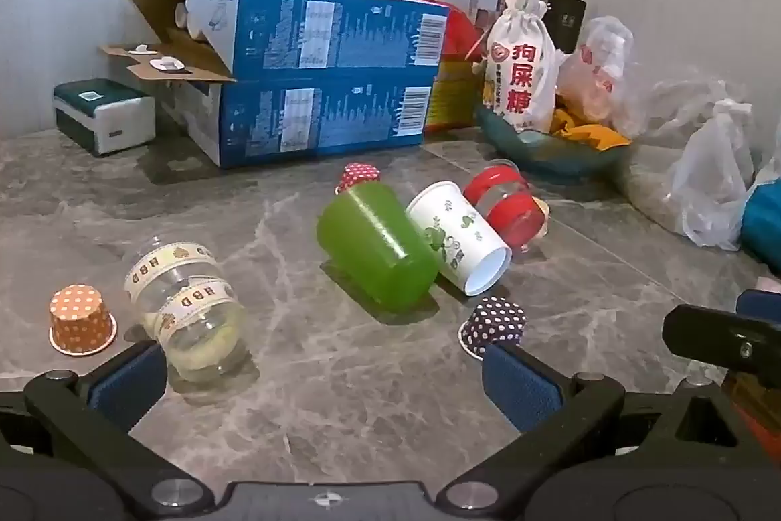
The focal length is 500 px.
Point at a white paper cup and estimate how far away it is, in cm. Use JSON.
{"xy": [474, 256], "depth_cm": 37.4}
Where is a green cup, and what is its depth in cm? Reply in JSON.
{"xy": [365, 231], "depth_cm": 36.7}
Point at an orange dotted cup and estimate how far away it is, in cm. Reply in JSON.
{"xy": [83, 325], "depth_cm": 29.1}
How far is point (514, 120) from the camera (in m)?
0.609
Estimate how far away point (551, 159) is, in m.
0.608
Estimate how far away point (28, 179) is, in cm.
49.2
